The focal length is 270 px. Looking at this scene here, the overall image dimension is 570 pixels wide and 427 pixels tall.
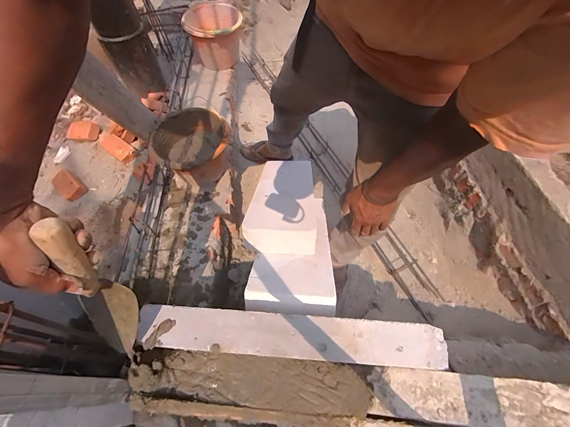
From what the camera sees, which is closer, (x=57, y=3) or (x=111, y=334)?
(x=57, y=3)

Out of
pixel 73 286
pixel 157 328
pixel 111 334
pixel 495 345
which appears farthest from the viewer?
pixel 495 345

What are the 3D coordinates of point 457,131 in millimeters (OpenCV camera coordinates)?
(230, -109, 362)

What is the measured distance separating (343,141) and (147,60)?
3.334 feet

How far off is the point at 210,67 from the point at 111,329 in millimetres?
1249

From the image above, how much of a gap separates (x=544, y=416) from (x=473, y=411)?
4.52 inches

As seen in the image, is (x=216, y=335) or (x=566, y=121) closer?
(x=566, y=121)

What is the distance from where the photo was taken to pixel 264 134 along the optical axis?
1.319 m

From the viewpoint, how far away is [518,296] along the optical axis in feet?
2.593

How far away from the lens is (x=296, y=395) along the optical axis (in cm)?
50.5

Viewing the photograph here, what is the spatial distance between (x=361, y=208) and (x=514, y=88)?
0.365 metres

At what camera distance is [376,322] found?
0.503 metres

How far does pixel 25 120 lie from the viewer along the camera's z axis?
266 millimetres

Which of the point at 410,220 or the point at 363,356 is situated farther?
the point at 410,220

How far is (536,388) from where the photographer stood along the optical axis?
0.474m

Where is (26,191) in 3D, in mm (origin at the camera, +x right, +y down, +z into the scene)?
(-276, -24, 285)

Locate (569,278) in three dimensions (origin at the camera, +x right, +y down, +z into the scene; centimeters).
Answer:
(68.2, 15.5, 65.4)

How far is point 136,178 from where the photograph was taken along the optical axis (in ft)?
3.652

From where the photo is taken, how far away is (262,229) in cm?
68.8

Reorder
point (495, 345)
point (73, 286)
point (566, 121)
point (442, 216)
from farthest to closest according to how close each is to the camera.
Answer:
point (442, 216), point (495, 345), point (73, 286), point (566, 121)

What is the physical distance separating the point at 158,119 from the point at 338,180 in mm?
754

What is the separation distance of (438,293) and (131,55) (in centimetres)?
154.1

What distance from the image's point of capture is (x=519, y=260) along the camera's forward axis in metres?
0.777
